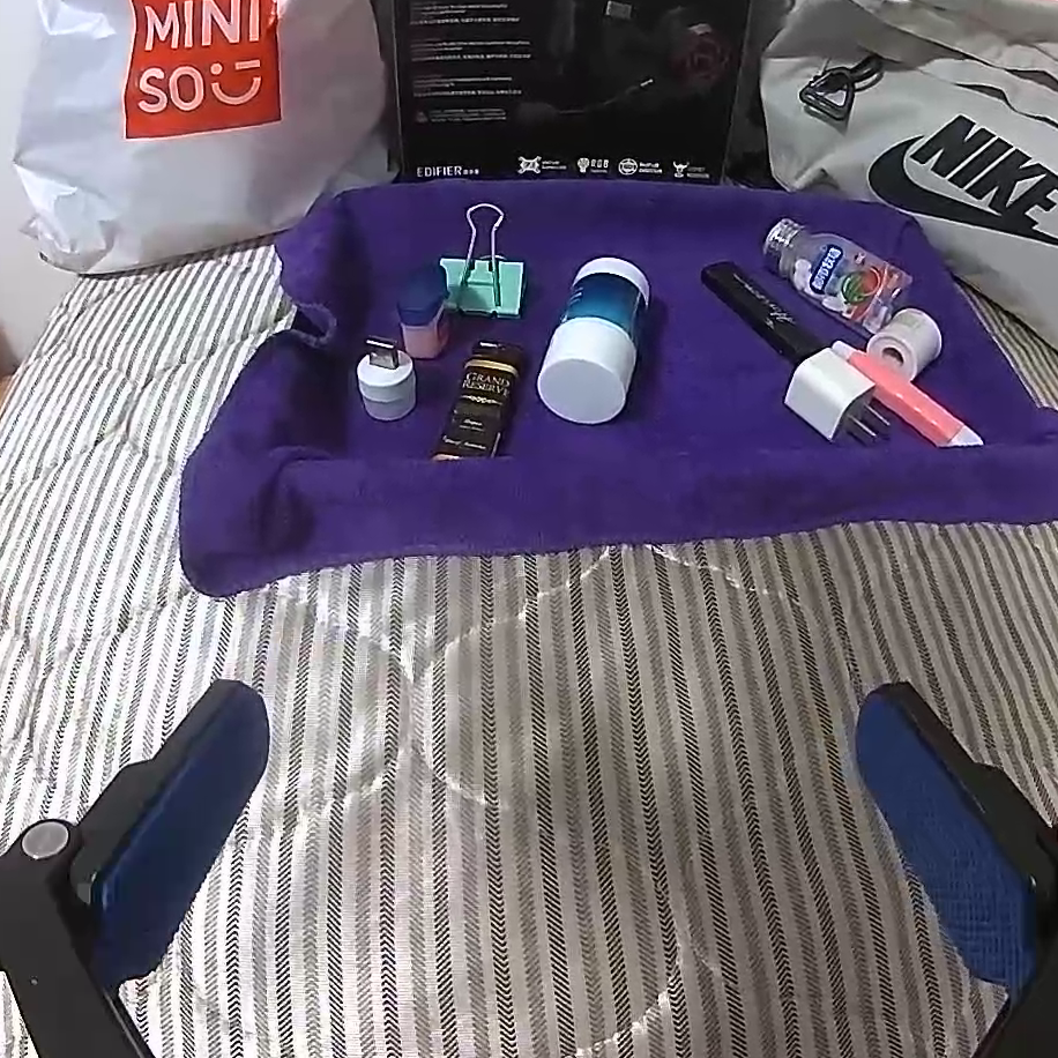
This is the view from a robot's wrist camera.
If only a small saucer is free to put one down on, which would fit on it less easily, the purple towel at column 295, row 482 or the white-capped blue bottle at column 589, row 363?
the purple towel
In a smallest-to-largest lineup, would putting the white-capped blue bottle at column 589, row 363 after the purple towel at column 295, row 482 be a mistake?
yes
